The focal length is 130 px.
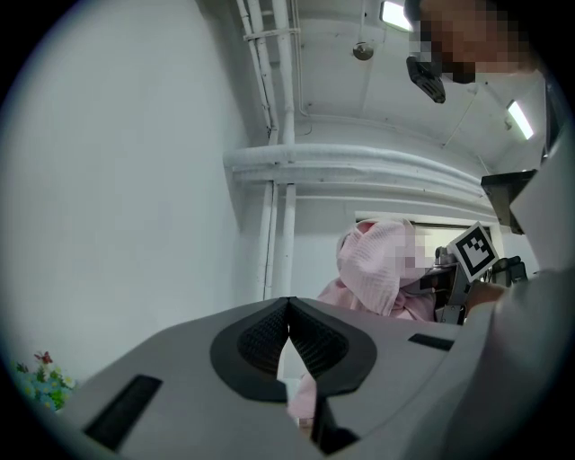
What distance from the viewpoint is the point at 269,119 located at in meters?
1.21

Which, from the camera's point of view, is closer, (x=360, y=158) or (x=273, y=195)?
(x=360, y=158)

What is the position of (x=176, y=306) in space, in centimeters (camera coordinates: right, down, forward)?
(-57.3, 38.5, 52.9)

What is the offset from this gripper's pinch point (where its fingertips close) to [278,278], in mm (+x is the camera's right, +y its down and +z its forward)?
(-78, 305, 913)

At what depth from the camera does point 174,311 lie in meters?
0.51

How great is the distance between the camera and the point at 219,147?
0.86 m

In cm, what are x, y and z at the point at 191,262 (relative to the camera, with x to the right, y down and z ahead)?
(-55.2, 17.6, 67.5)

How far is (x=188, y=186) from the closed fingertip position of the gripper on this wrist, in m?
0.82

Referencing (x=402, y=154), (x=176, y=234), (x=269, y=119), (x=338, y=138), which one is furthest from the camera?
(x=338, y=138)

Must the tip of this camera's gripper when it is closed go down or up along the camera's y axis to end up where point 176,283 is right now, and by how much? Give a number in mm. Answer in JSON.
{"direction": "down", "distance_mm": 209}

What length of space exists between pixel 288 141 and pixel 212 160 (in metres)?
0.59

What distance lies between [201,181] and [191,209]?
196 millimetres

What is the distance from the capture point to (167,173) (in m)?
0.48

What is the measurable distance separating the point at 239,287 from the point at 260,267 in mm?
428

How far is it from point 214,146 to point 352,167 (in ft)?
3.53

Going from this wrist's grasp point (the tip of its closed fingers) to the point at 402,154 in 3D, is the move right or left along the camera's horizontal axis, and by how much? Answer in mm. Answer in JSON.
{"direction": "right", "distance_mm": 880}

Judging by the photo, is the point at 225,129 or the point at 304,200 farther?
the point at 304,200

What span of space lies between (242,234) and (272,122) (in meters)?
1.28

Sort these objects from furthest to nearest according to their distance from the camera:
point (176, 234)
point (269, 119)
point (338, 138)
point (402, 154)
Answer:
point (338, 138) > point (269, 119) > point (402, 154) > point (176, 234)

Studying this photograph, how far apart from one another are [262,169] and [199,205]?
23.17 inches

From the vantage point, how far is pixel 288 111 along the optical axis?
42.84 inches

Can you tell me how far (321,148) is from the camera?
856 mm

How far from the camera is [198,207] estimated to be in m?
0.72

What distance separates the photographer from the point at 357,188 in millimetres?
1356

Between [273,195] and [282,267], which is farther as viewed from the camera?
[273,195]

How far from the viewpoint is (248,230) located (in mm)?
1352

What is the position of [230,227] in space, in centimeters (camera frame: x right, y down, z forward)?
(-49.9, -3.8, 112.3)
